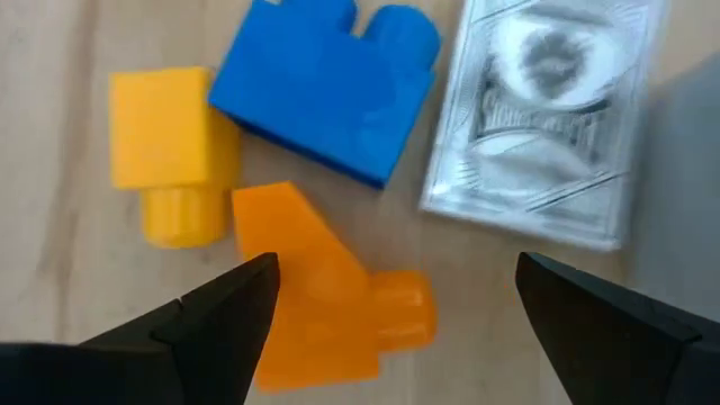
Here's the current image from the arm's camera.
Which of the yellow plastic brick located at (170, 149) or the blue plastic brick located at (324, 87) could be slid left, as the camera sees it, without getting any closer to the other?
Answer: the yellow plastic brick
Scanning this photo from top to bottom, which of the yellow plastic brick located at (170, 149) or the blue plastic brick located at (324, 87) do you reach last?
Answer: the yellow plastic brick
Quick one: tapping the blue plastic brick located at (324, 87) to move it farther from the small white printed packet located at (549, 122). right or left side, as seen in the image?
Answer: right
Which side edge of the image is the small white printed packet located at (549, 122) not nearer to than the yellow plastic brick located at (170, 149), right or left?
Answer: left
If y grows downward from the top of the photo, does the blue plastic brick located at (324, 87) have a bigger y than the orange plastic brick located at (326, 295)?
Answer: no
